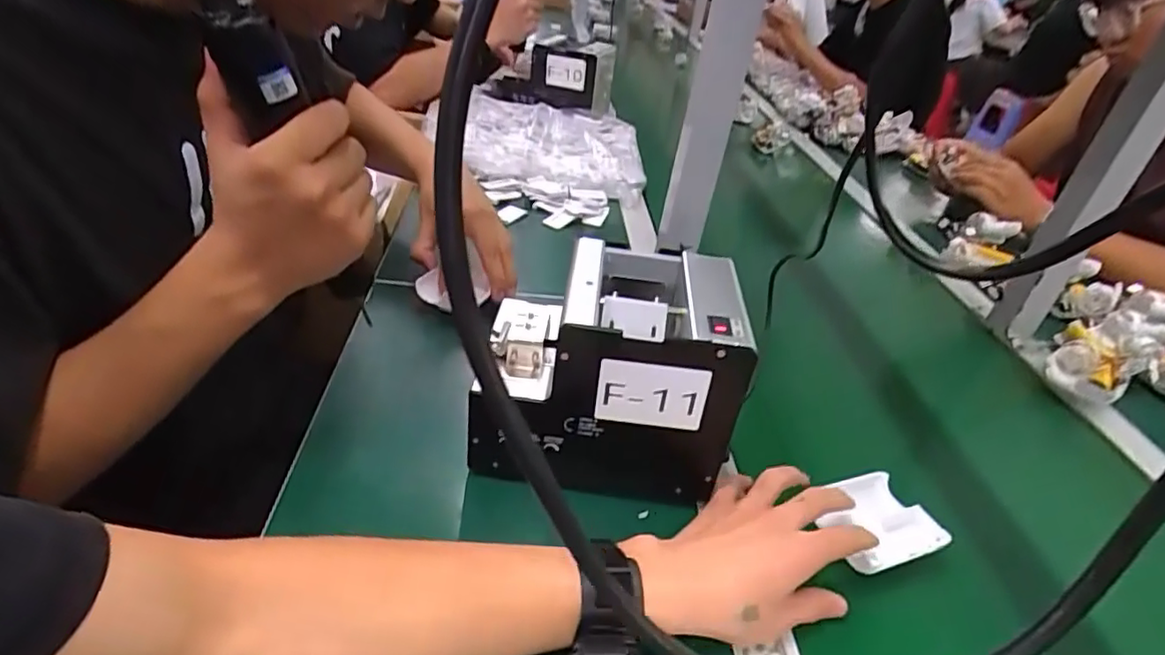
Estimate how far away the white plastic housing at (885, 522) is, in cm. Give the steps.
Opposite edges: (830, 483), (911, 561)
True span ≈ 8.3 cm
Apparent span = √((911 − 830)² + (561 − 483)²) = 112 px
Focal length ≈ 620 px
Distance = focal length × true span ÷ apparent span = 620 × 8.3 ÷ 112 = 45.9 cm
